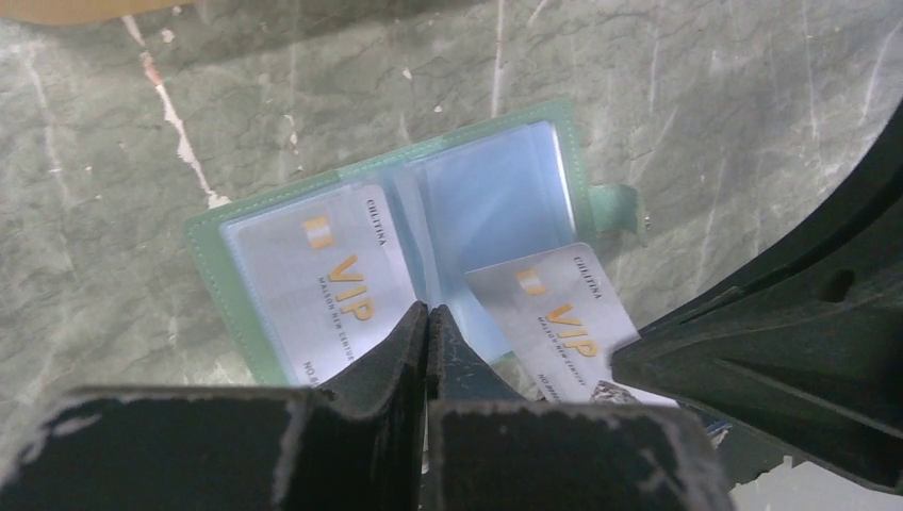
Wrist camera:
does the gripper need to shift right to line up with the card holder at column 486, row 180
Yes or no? Yes
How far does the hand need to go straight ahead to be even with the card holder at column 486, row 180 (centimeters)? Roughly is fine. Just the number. 6
